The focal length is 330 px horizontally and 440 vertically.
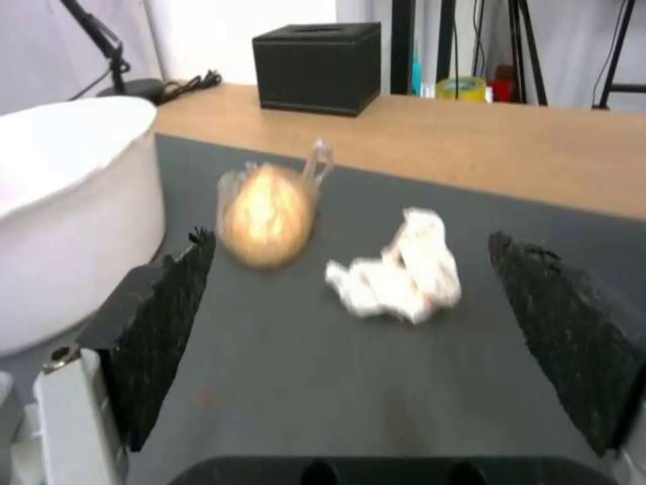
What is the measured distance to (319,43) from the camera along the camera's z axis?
519mm

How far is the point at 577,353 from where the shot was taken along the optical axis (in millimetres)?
81

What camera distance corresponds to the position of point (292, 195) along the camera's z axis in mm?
272

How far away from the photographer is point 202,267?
109mm

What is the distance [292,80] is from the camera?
569 mm

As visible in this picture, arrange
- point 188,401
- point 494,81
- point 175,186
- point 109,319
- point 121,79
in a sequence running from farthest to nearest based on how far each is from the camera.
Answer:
point 494,81, point 121,79, point 175,186, point 188,401, point 109,319

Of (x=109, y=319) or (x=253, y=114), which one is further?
(x=253, y=114)

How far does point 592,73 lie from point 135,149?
2807 mm

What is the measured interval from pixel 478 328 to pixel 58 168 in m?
0.428

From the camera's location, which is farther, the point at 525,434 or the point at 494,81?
the point at 494,81

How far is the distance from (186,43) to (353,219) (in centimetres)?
73.5

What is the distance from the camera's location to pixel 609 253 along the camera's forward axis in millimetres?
254

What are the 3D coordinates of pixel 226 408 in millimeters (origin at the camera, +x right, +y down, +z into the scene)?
(-58, 73, 193)

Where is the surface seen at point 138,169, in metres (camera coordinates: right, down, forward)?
(-0.154, -0.047, 0.270)

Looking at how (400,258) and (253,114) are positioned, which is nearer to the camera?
(400,258)

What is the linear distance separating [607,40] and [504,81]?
22.71 inches

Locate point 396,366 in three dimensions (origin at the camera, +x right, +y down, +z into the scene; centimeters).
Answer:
(4.5, 5.7, 20.2)

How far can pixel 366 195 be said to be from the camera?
346 mm

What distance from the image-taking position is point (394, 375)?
198mm

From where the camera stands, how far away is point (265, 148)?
0.477 meters

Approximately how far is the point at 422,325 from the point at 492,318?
0.048 metres

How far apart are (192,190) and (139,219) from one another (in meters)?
0.121

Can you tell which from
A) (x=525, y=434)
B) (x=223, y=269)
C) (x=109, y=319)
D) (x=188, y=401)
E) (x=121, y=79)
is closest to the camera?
(x=109, y=319)
